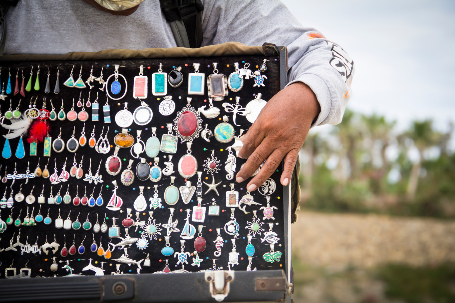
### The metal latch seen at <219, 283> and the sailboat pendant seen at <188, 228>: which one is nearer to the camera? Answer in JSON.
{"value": "metal latch"}

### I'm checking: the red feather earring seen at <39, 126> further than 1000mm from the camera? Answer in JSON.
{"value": false}

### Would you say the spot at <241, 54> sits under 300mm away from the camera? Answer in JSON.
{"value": false}

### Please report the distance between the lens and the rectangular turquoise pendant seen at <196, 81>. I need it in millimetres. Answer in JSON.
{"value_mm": 552}

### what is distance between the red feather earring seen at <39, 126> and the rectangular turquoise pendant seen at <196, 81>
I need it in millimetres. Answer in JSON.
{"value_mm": 259}

